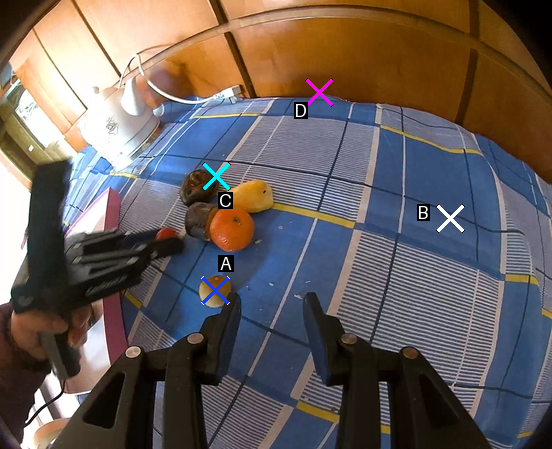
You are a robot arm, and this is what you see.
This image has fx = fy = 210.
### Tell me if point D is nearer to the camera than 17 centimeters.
No

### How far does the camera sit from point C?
Around 23 centimeters

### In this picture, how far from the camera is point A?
Around 16 centimeters

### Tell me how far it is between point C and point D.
Around 24 centimeters

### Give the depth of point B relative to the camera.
Around 15 centimeters

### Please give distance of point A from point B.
Around 23 centimeters

